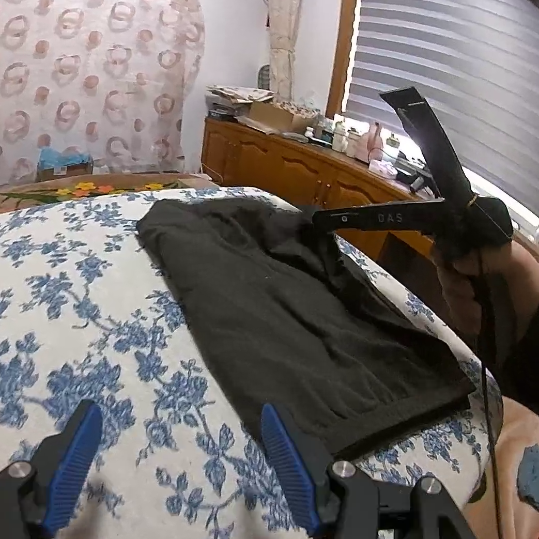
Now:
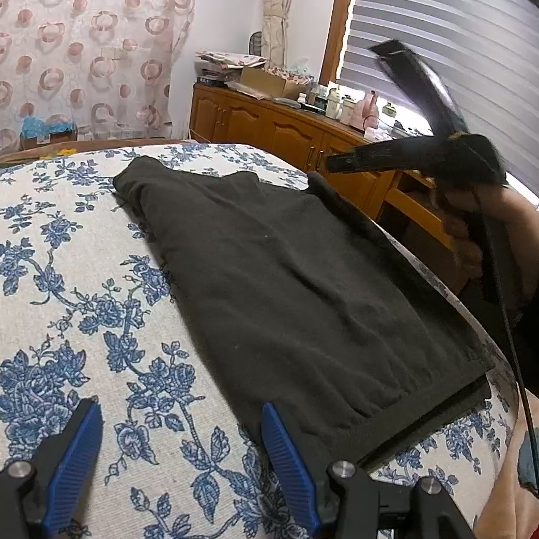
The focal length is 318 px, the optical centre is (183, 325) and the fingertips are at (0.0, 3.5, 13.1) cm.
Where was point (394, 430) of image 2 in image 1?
[371, 431]
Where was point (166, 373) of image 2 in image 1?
[184, 383]
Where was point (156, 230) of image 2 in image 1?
[173, 271]
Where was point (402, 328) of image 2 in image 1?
[383, 355]
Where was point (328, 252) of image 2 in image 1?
[321, 293]
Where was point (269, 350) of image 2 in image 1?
[266, 367]
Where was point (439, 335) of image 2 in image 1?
[418, 362]
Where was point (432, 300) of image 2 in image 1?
[413, 335]
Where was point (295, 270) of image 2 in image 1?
[292, 309]
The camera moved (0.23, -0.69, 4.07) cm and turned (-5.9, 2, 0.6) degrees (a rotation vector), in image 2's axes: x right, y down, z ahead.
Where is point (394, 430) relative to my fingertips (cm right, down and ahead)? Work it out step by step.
In image 1: (371, 431)
Lens distortion: too large to triangulate
Depth ~ 11.5 cm
Right of the camera ~ 9.6 cm
Down from the camera ~ 4.8 cm
From the fingertips = (right, down, depth) - fingertips = (9.6, 4.8, 11.5) - (0.0, 3.5, 13.1) = (9.6, 1.3, -1.6) cm
Between the fingers? no
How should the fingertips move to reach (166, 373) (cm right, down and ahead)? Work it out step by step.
In image 1: (184, 383)
Lens distortion: small
With the camera's turn undone = (184, 383) rotated by (5.9, -2, -0.6) degrees = (173, 350)
Shift in y = 350 - 373 = -23 px
Pixels from centre = 350 - 325 = 25 px
Depth = (focal length * move down - pixels from centre * move ahead) / shift = (318 * (-0.69) - 25 * 4.07) / (-23) = (-219.42 - 101.75) / (-23) = -321.17 / (-23) = 14.0 cm
Right of the camera = (x - centre x) * depth / focal length = (166 - 183) * 14.0 / 318 = -0.7 cm
Down from the camera = (y - centre y) * depth / focal length = (373 - 325) * 14.0 / 318 = 2.1 cm
From the fingertips = (right, down, depth) - fingertips = (-0.7, 2.1, 14.0) - (0.0, 3.5, 13.1) = (-0.7, -1.4, 0.9) cm
Between the fingers? maybe
